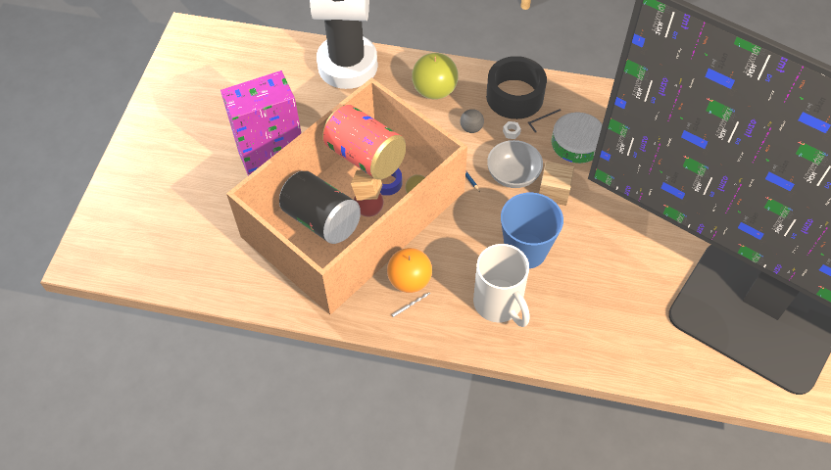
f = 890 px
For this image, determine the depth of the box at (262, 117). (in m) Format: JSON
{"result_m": 1.34}
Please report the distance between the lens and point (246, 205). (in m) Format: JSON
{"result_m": 1.28}
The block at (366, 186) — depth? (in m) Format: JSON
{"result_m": 1.34}
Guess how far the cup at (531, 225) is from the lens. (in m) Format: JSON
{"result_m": 1.37}
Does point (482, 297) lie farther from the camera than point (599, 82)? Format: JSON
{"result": false}
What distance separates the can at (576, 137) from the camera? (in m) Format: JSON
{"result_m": 1.45}
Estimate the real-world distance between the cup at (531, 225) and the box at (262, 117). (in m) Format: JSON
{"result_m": 0.44}
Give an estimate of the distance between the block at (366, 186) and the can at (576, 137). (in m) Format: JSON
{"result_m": 0.36}
